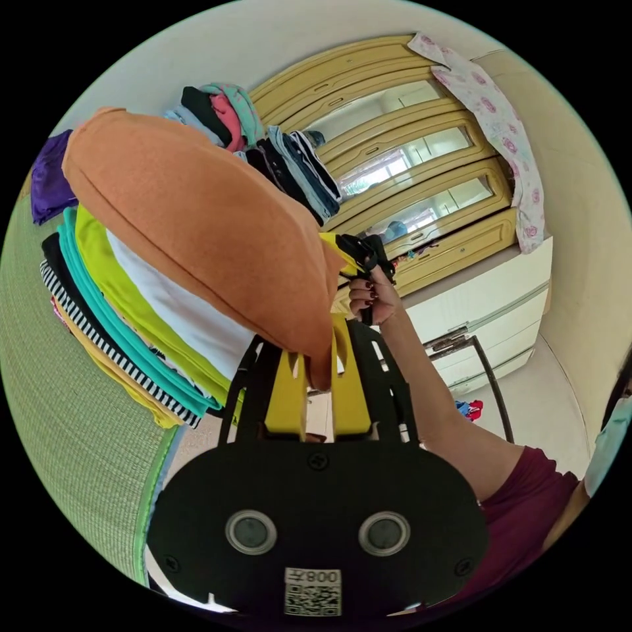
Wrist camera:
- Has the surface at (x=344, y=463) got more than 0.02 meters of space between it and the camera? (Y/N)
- Y
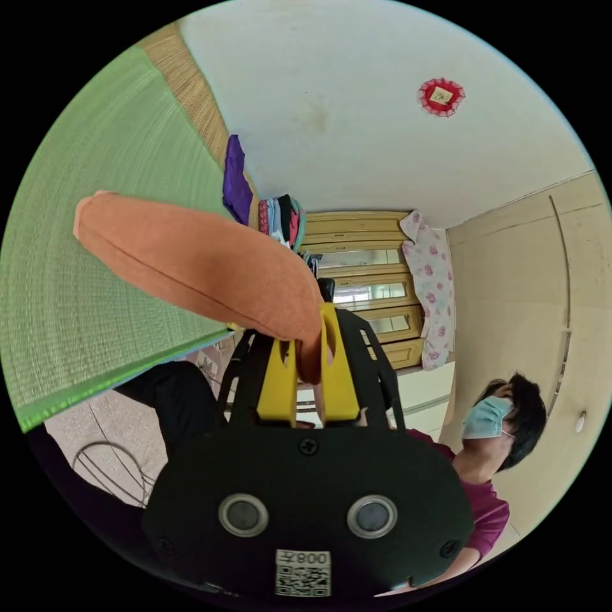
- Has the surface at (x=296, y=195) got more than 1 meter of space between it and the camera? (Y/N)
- Y
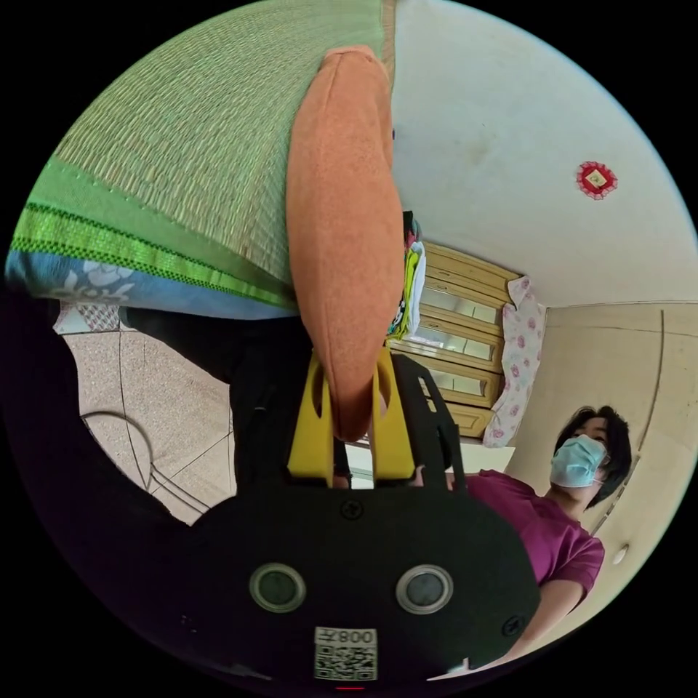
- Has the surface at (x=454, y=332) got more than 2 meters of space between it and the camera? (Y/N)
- Y
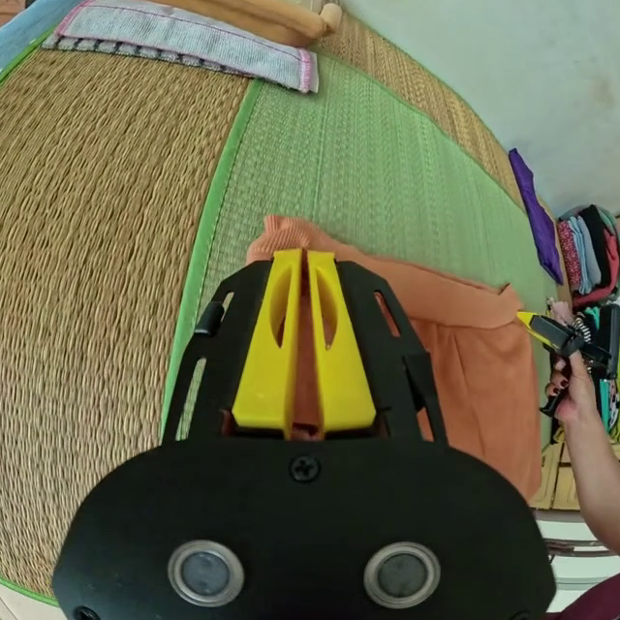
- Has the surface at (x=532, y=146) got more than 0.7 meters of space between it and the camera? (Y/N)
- Y
